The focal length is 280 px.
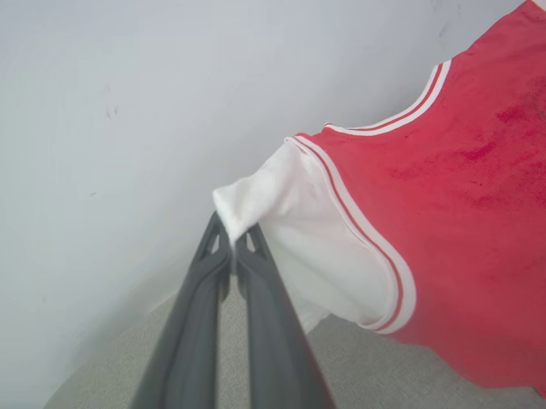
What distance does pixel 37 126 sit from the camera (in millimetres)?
344

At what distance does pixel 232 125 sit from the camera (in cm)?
49.5

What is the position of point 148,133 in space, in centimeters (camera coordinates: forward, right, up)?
(42.9, -20.4, 11.5)

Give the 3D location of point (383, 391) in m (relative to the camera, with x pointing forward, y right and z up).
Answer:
(0.286, 0.109, -0.186)

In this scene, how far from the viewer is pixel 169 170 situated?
484 mm

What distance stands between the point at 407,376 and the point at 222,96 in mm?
449

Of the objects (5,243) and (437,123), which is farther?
(5,243)

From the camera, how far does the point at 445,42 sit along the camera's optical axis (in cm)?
63.8

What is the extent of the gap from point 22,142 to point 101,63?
0.526 ft

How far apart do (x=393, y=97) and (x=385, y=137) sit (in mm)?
435

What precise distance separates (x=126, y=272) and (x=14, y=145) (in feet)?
0.91

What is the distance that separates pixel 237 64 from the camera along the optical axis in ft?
1.43

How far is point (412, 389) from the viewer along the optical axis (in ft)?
0.93

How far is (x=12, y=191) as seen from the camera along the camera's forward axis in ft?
1.22

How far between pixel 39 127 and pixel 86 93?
0.268 feet

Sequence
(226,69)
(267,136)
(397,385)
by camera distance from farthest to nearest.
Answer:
(267,136) > (226,69) > (397,385)

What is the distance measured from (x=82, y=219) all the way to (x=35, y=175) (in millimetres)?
107

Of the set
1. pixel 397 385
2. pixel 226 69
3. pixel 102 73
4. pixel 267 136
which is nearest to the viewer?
pixel 397 385

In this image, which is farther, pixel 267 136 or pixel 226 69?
pixel 267 136

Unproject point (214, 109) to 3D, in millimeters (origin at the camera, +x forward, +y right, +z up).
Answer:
(461, -101, 163)

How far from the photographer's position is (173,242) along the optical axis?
57.6 cm

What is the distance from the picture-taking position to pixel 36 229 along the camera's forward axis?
42.3 cm

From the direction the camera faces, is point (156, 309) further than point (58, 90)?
Yes
